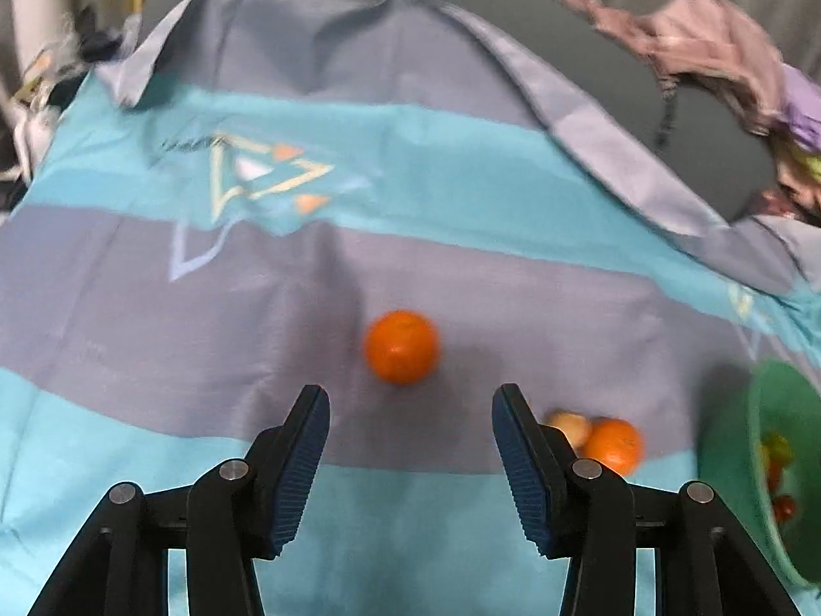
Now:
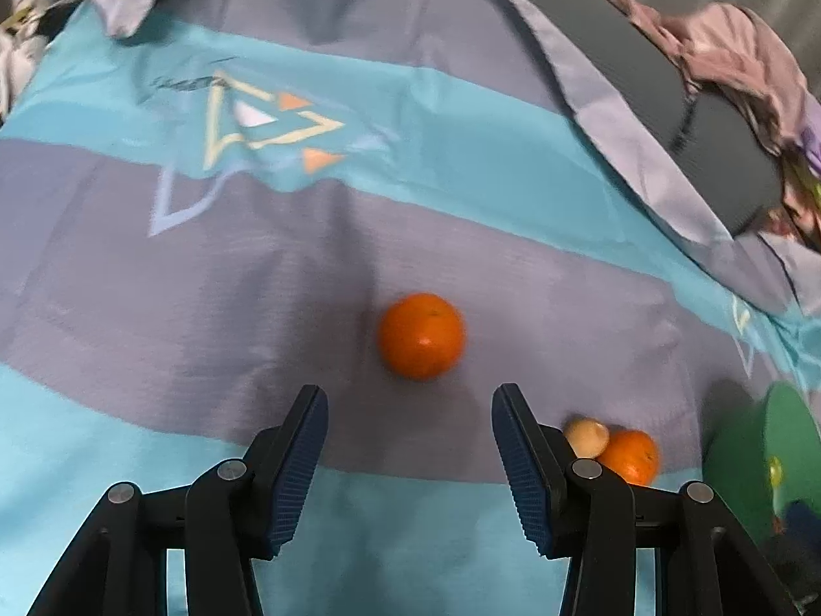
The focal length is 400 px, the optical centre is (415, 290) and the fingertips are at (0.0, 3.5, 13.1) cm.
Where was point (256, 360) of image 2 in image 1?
[259, 374]
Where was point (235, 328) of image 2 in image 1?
[241, 350]
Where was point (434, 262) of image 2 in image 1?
[414, 282]
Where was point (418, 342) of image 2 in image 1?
[396, 351]
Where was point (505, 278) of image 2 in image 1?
[480, 290]
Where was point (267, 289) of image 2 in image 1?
[267, 317]
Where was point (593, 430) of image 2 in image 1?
[572, 422]
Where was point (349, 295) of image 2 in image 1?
[339, 315]
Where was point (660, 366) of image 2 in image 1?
[644, 358]
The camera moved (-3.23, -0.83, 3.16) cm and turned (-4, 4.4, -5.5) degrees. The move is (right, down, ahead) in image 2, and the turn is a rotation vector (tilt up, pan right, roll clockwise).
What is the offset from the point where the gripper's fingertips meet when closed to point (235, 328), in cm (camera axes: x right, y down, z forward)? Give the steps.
Match in image 1: (241, 350)
Lens distortion: too large to triangulate
Depth by eye ≈ 17.8 cm
Right of the camera ≈ -8.7 cm
Down from the camera ≈ 1.8 cm
From the fingertips = (right, down, depth) - fingertips = (-8.7, 1.8, 17.8) - (0.0, 3.5, 13.1) = (-8.7, -1.7, 4.7) cm
Between the fingers? no
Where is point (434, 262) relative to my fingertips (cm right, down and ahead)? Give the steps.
Match in image 1: (414, 282)
Lens distortion: small
Corrected for the turn = (414, 282) rotated by (4, -4.4, 5.5) degrees = (385, 252)
Parallax in x = 385 - 434 = -49 px
Pixels from centre = 385 - 415 = -30 px
Depth = (focal length × move right - pixels from centre × move ahead) / parallax = (400 × (-3.23) - (-30) × 3.16) / (-49) = (-1292 - (-94.8)) / (-49) = -1197.2 / (-49) = 24.4 cm
Right of the camera = (x - centre x) × depth / focal length = (434 - 415) × 24.4 / 400 = 1.2 cm
Down from the camera = (y - centre y) × depth / focal length = (262 - 290) × 24.4 / 400 = -1.7 cm
From the fingertips = (right, down, depth) - fingertips = (1.2, -1.7, 24.4) - (0.0, 3.5, 13.1) = (1.2, -5.2, 11.3) cm
Between the fingers? no
